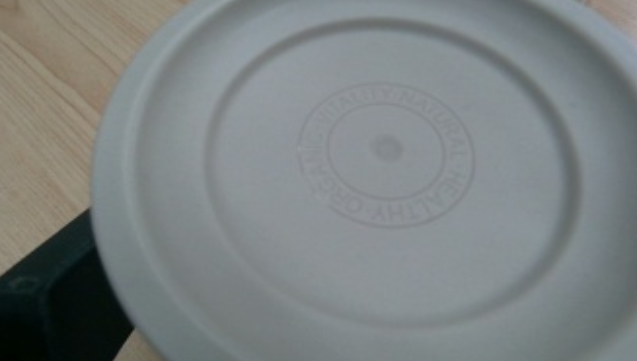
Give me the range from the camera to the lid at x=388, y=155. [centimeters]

Around 6.1 cm.

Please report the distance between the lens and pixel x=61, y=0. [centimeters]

Estimated at 20.5 cm.

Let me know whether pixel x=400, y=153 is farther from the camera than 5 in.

No

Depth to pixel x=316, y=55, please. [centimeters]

The depth is 6.6 cm.

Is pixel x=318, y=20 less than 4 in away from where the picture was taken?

Yes

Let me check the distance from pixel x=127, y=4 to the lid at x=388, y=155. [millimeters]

approx 192 mm

